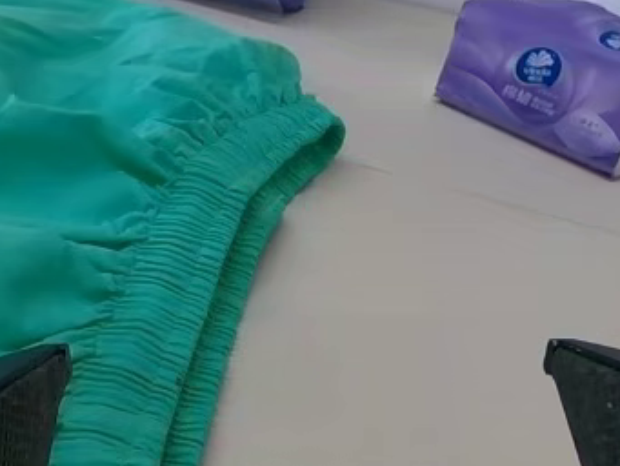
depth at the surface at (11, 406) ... 0.075 m
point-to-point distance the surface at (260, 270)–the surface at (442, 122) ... 0.222 m
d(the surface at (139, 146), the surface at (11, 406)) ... 0.177 m
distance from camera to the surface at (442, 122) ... 0.427 m
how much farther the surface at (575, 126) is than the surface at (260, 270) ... 0.173 m
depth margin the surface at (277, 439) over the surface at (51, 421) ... 0.081 m
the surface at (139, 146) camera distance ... 0.243 m
